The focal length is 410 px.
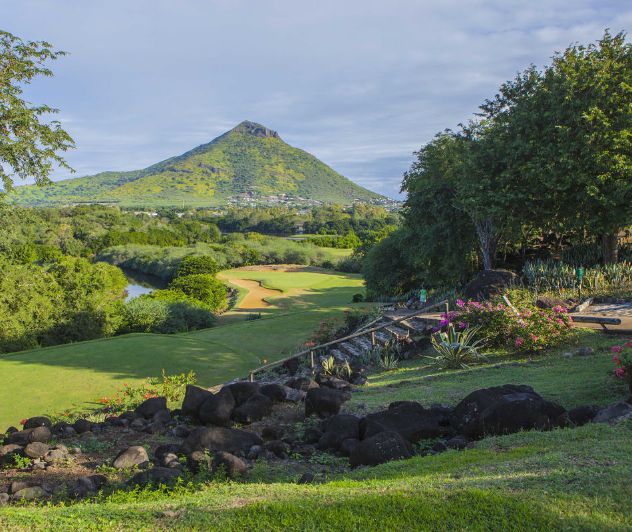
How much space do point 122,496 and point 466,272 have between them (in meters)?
18.7

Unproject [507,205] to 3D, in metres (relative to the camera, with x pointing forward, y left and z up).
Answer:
(14.67, -6.80, 2.16)

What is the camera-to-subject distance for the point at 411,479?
330 cm

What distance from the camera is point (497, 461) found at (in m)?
3.45

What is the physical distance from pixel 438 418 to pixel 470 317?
426 cm

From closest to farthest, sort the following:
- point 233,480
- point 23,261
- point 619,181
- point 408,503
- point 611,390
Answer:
point 408,503, point 233,480, point 611,390, point 619,181, point 23,261

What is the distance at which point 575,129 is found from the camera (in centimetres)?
1360

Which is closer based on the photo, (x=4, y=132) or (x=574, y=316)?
(x=574, y=316)

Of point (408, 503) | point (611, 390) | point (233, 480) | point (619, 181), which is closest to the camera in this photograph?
point (408, 503)

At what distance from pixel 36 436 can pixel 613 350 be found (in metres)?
7.64

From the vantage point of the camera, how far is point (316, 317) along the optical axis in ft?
62.5

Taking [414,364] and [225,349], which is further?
[225,349]

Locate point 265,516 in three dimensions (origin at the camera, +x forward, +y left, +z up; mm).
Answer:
(2826, 347, -1710)

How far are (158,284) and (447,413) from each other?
59864mm

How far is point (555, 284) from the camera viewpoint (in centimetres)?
1208

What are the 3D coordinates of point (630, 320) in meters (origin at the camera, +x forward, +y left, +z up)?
(8.55, -6.49, -1.12)

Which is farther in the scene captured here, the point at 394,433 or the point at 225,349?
the point at 225,349

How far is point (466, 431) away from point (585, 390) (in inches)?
70.7

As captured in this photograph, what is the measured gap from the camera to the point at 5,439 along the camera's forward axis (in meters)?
5.50

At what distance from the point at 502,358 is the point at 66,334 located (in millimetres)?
22073

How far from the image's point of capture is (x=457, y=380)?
6957mm

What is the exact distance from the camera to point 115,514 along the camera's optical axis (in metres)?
3.00

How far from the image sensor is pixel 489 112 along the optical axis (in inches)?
747
